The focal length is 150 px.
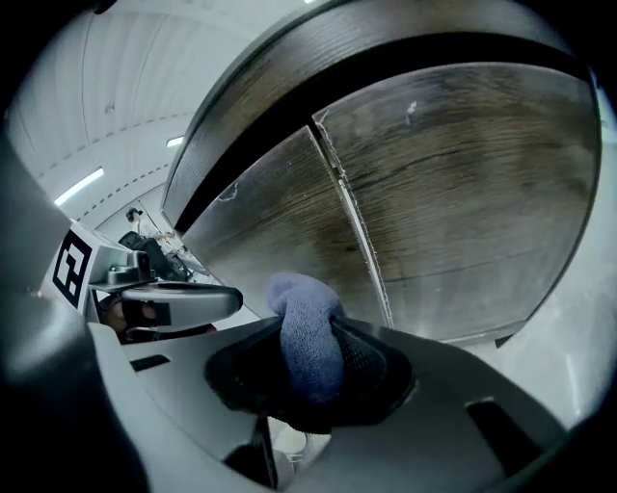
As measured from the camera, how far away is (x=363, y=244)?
0.501 ft

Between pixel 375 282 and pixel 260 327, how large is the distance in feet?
0.526

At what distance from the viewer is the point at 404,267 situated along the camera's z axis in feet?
0.503

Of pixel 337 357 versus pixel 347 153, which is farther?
pixel 347 153

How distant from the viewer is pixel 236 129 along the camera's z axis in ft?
0.359

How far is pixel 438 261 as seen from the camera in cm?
13.2

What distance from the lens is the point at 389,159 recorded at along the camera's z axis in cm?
9.7

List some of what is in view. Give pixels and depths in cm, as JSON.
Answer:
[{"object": "blue cloth", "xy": [307, 337], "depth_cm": 7.4}]

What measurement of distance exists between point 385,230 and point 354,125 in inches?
3.87

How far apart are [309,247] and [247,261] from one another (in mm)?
129

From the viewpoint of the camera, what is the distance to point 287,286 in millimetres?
116

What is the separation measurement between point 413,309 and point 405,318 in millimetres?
33

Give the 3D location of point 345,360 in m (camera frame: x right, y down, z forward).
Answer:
(0.022, 0.069, 0.073)

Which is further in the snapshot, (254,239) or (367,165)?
(254,239)

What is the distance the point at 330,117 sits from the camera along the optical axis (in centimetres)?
9.1

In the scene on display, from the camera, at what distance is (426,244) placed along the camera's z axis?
12.7 cm

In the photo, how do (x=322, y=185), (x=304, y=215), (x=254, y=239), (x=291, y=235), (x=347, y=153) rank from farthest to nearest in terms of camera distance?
(x=254, y=239), (x=291, y=235), (x=304, y=215), (x=322, y=185), (x=347, y=153)

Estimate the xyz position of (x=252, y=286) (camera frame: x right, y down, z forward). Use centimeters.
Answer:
(-12.3, 8.8, 29.9)
